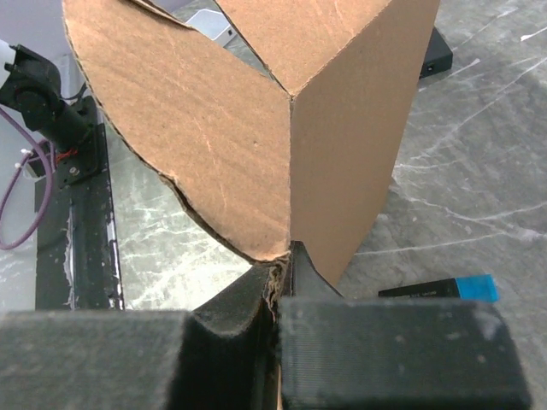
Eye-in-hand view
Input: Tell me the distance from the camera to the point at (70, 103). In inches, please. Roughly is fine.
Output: Approximately 28 in.
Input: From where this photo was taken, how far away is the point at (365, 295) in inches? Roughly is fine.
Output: Approximately 15 in.
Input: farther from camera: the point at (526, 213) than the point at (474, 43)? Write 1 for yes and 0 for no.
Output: 0
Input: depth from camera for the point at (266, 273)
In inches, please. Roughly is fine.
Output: Approximately 4 in.
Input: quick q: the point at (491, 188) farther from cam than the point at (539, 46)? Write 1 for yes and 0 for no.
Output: 0
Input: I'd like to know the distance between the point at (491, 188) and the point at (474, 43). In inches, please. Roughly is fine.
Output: Approximately 9 in.
